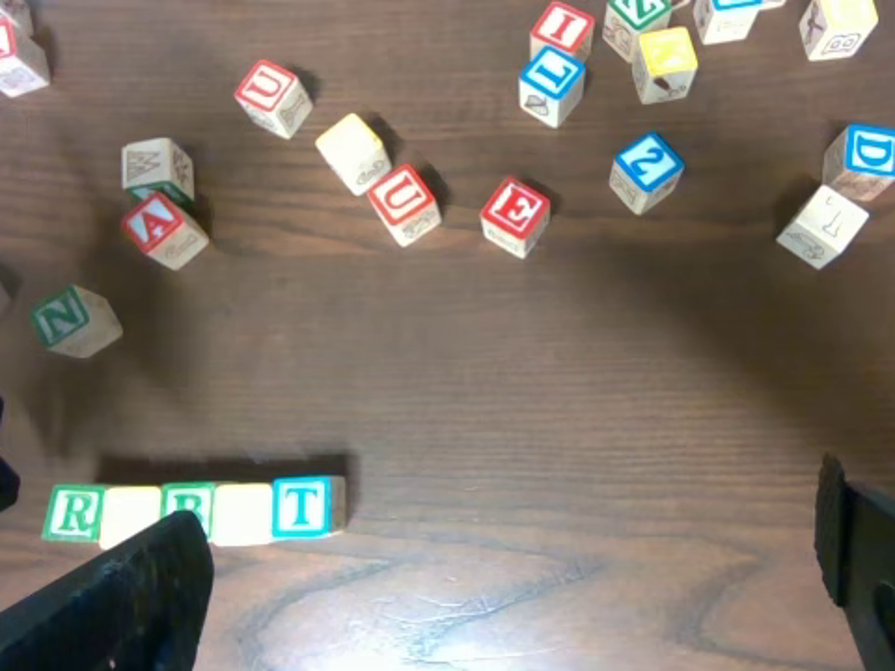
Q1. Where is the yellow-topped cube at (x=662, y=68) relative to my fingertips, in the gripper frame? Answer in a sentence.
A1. In the end effector's own frame, reaching the yellow-topped cube at (x=662, y=68) takes a move of 95 mm right, 66 mm up and 324 mm forward.

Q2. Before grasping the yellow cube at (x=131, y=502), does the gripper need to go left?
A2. yes

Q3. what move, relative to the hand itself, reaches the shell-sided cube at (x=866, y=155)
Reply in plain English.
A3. 205 mm right, 21 mm up and 282 mm forward from the fingertips.

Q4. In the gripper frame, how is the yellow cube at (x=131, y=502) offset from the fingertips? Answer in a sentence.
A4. In the end effector's own frame, reaching the yellow cube at (x=131, y=502) takes a move of 194 mm left, 139 mm down and 175 mm forward.

